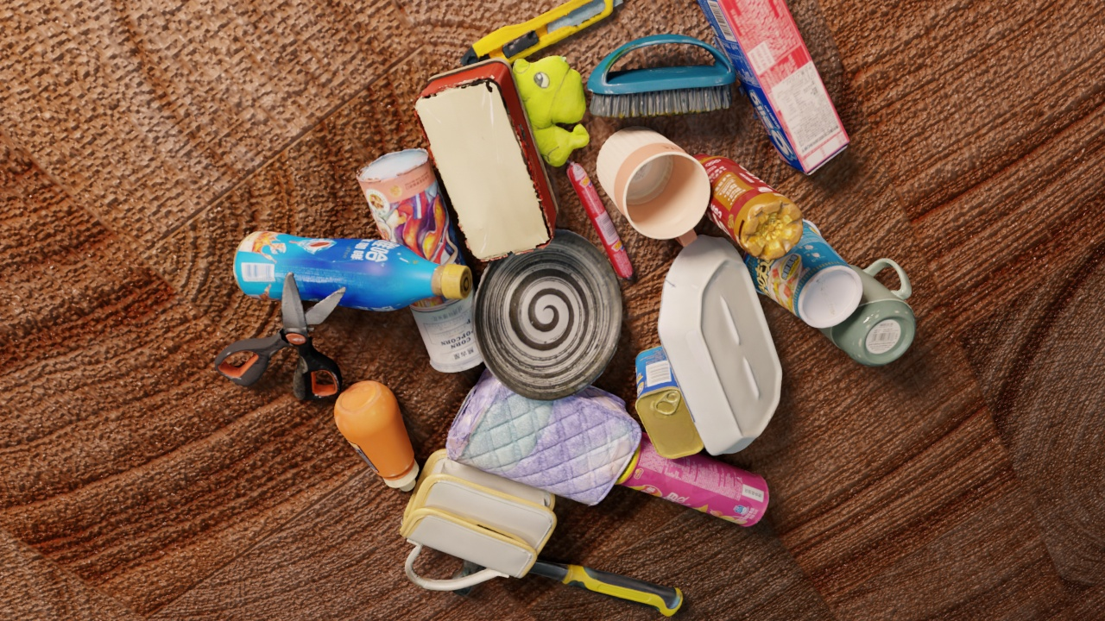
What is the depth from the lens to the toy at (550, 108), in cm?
74.5
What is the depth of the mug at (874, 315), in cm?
88.6
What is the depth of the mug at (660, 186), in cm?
76.6
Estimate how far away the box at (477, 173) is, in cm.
72.4
